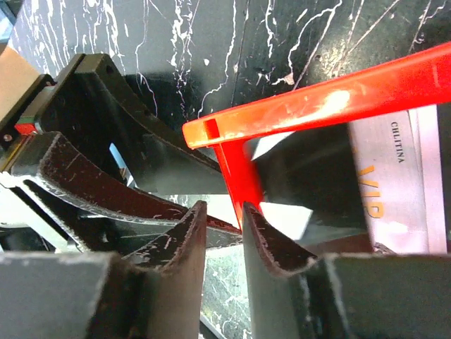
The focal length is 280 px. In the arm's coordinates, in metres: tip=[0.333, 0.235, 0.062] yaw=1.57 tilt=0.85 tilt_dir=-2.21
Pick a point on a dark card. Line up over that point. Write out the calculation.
Dark card: at (310, 170)
Spot straight below the gripper: (269, 183)
Offset right in the picture ≈ 0.024 m
Offset up in the picture ≈ 0.014 m
Picture right, in the arm's axes = (cos(yaw), sin(yaw)) = (cos(1.57), sin(1.57)) = (0.001, 1.000)
Picture up, in the arm's axes = (-sin(yaw), cos(yaw)) = (-1.000, 0.001)
Move = offset right × picture right + offset up × picture up = 0.024 × (0.001, 1.000) + 0.014 × (-1.000, 0.001) = (-0.014, 0.024) m
New position = tip + move = (0.333, 0.235) + (-0.014, 0.024) = (0.319, 0.259) m
Length of the move = √((-0.014)² + 0.024²) = 0.028 m
Lined up before moving (within 0.02 m)? 0.028 ≥ 0.02, so no
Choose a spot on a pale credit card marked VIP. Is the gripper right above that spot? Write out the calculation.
Pale credit card marked VIP: at (394, 191)
Spot straight below the gripper: (269, 183)
Offset right in the picture ≈ 0.068 m
Offset up in the picture ≈ 0.014 m, ignoring height (the point only appears below the landing spot because of the viewpoint)
Picture right, in the arm's axes = (cos(yaw), sin(yaw)) = (cos(1.57), sin(1.57)) = (0.001, 1.000)
Picture up, in the arm's axes = (-sin(yaw), cos(yaw)) = (-1.000, 0.001)
Move = offset right × picture right + offset up × picture up = 0.068 × (0.001, 1.000) + 0.014 × (-1.000, 0.001) = (-0.014, 0.068) m
New position = tip + move = (0.333, 0.235) + (-0.014, 0.068) = (0.319, 0.303) m
Length of the move = √((-0.014)² + 0.068²) = 0.069 m
Lined up (within 0.02 m)? 0.069 ≥ 0.02, so no
